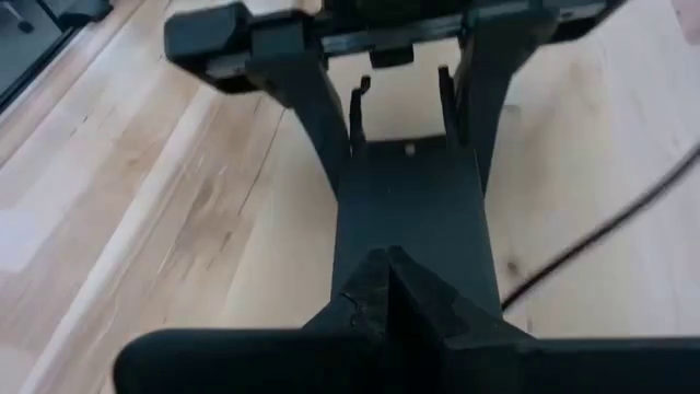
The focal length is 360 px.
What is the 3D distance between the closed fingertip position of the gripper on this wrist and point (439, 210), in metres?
0.030

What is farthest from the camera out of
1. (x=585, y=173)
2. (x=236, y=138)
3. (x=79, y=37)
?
(x=79, y=37)

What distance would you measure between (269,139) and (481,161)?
0.400ft

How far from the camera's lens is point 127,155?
22.1 centimetres

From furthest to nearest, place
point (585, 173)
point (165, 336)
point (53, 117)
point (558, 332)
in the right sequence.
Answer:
point (53, 117)
point (585, 173)
point (558, 332)
point (165, 336)

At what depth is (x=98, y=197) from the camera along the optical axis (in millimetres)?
204

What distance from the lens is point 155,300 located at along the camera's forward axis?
0.162 m

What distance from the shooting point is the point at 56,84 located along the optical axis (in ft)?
0.923

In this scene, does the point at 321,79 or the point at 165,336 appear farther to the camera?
the point at 321,79

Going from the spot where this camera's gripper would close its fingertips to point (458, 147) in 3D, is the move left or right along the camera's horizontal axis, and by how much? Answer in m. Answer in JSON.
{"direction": "right", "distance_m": 0.033}

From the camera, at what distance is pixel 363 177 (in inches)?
5.49

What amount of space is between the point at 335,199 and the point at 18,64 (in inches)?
12.44

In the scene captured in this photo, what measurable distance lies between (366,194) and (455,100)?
66mm

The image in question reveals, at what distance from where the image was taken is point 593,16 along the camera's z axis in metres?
0.155

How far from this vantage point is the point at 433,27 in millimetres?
148

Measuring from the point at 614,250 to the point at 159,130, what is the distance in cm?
26.0

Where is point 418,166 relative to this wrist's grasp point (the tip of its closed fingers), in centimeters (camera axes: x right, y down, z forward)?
(1.5, -3.1, 3.1)

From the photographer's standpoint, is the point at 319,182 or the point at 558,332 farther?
the point at 319,182

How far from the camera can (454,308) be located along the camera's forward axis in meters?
0.067

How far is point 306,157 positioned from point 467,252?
11.3 cm

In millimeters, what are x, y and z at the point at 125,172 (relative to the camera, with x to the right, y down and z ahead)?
(-138, -16, 213)

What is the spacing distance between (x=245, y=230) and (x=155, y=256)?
47mm

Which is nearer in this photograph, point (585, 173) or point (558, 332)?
point (558, 332)

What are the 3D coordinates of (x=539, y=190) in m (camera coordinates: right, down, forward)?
(0.090, -0.004, 0.169)

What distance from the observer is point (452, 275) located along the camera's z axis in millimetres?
109

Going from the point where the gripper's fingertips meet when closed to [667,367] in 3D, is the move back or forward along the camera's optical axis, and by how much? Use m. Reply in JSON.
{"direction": "back", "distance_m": 0.073}

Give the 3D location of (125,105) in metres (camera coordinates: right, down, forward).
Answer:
(-0.165, -0.068, 0.253)
